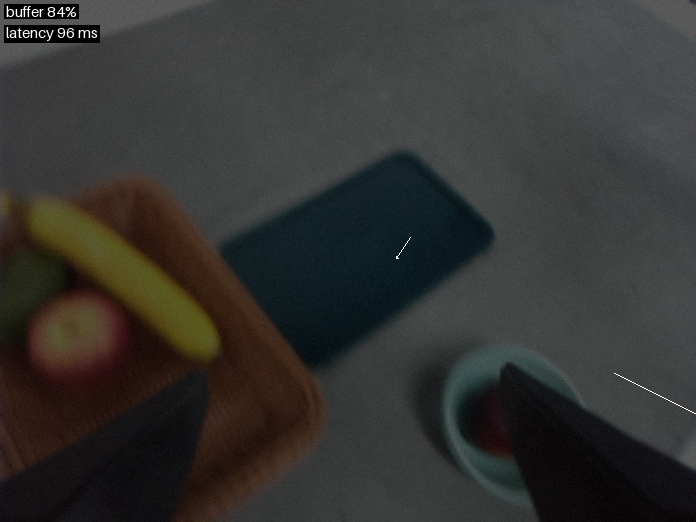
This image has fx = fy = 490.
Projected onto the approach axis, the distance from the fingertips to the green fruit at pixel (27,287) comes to 24.2 centimeters.
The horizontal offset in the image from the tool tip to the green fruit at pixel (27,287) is 25.1 centimeters to the left.
